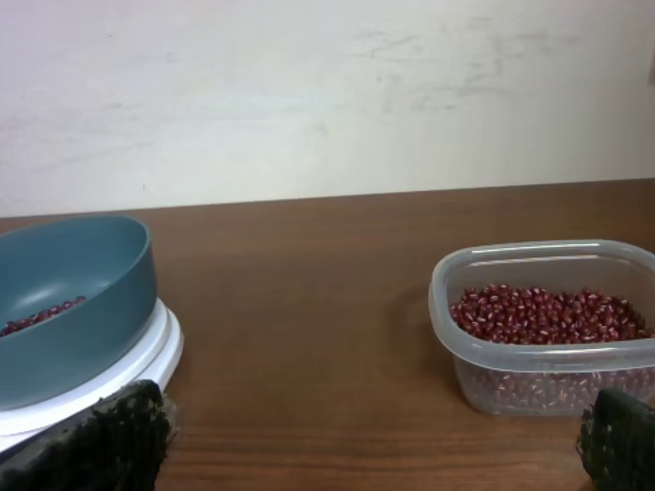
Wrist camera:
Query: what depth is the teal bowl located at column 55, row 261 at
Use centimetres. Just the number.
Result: 36.6
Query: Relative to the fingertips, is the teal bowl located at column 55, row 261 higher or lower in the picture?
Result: higher
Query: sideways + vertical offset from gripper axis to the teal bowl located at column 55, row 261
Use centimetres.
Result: left 27.4; down 9.3
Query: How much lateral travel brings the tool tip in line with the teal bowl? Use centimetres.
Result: left 27.4
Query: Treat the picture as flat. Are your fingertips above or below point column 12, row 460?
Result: above
